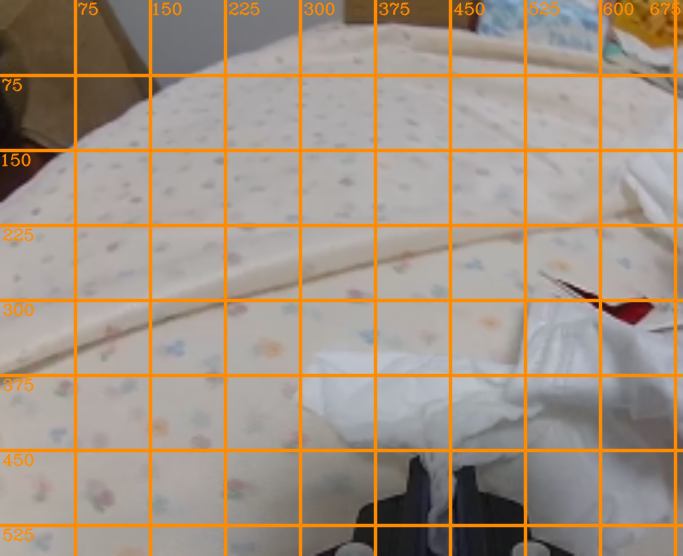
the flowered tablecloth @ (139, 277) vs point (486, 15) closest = flowered tablecloth @ (139, 277)
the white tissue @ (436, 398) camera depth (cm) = 14
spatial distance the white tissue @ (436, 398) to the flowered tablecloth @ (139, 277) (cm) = 13
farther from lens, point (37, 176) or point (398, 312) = point (37, 176)
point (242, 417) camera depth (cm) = 15
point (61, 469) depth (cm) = 14
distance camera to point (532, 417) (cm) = 12
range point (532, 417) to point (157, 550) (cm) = 12
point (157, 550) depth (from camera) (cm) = 12
